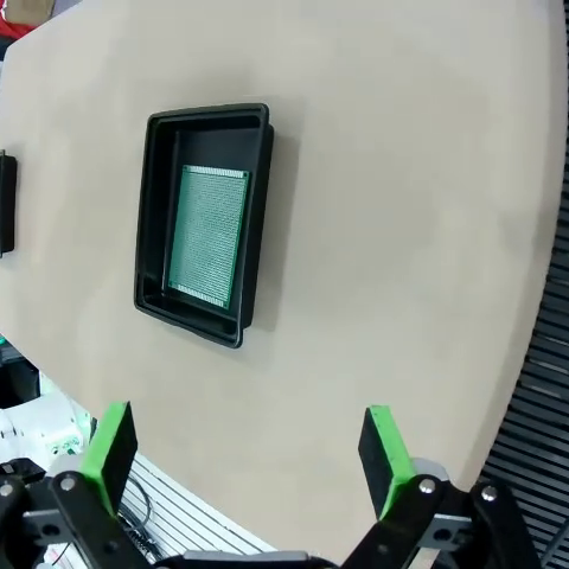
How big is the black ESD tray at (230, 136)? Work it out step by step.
Real size ≈ 18.9 cm
Edge pixels: (190, 330), (212, 107)
Size in pixels = √((212 - 190)² + (330 - 107)²) = 224 px
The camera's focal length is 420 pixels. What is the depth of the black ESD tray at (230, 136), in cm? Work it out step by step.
Depth = focal length × real size / size in pixels = 420 × 18.9 / 224 = 35.4 cm
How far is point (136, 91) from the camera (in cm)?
42.6
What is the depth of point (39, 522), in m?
0.085
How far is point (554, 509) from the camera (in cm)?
19.2
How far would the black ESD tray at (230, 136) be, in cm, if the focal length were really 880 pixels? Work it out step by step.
Depth = focal length × real size / size in pixels = 880 × 18.9 / 224 = 74.2 cm
